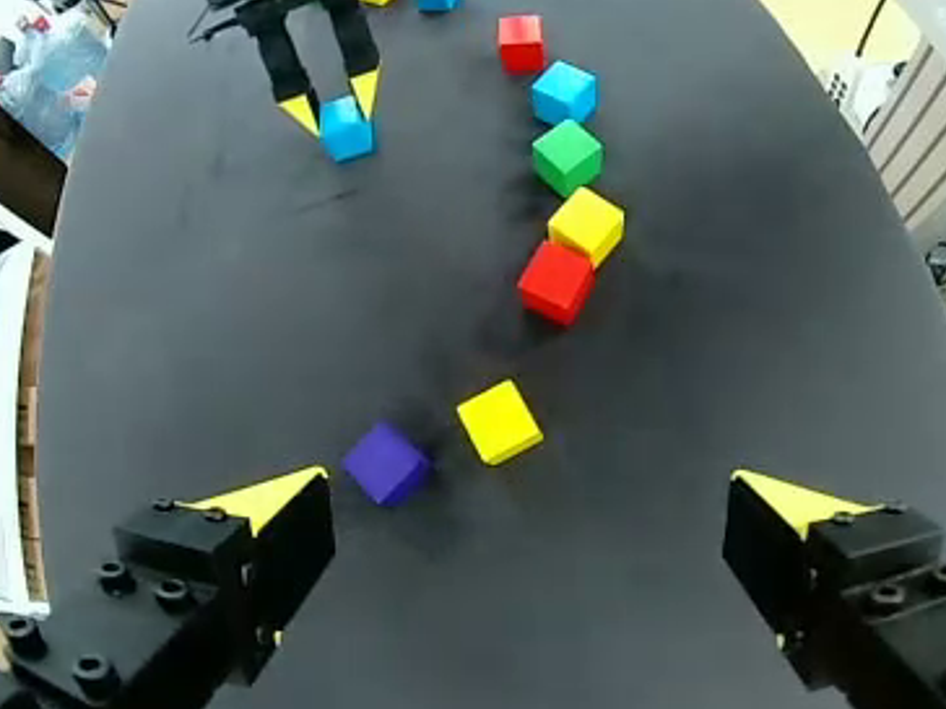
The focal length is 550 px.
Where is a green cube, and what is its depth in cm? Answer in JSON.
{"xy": [567, 151], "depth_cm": 31.3}
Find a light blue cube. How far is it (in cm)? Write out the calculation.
Pixel: (567, 92)
Opposite edges: (531, 93), (596, 93)
Size in pixels = 596 - 531 = 65 px
Actual size ≈ 4.2 cm
Depth = focal length × actual size / size in pixels = 550 × 4.2 / 65 = 35.5 cm
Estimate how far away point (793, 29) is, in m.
1.380
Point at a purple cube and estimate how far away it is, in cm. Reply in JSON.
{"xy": [383, 460], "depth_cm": 25.4}
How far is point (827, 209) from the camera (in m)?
0.313
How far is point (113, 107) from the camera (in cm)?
44.3
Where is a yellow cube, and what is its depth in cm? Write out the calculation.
Pixel: (497, 422)
Opposite edges: (482, 392), (516, 456)
Size in pixels = √((516 - 482)² + (456 - 392)²) = 72 px
Actual size ≈ 3.6 cm
Depth = focal length × actual size / size in pixels = 550 × 3.6 / 72 = 27.5 cm
